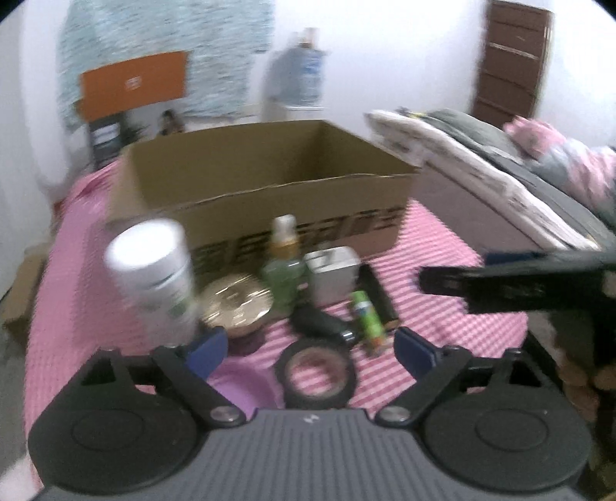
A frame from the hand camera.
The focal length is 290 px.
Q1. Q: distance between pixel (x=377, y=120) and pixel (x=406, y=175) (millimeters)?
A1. Approximately 604 mm

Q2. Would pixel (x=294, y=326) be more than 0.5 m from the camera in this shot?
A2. No

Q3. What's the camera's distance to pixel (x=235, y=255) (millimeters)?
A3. Approximately 246 mm

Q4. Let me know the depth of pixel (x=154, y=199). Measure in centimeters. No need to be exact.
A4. Approximately 38 cm

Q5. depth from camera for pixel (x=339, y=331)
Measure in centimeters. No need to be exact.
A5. Approximately 24 cm

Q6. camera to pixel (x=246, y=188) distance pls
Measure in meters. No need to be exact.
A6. Approximately 0.44 m

